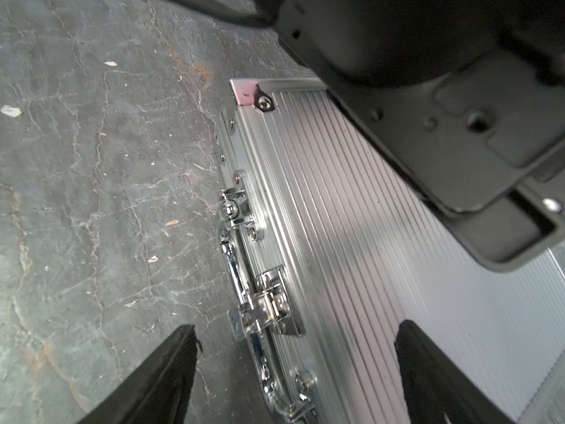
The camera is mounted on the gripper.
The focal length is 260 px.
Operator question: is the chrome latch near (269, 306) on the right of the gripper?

No.

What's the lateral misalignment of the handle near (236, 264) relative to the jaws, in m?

0.034 m to the left.

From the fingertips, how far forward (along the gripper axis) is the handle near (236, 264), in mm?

57 mm.

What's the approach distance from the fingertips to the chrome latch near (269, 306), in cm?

2.1 cm.

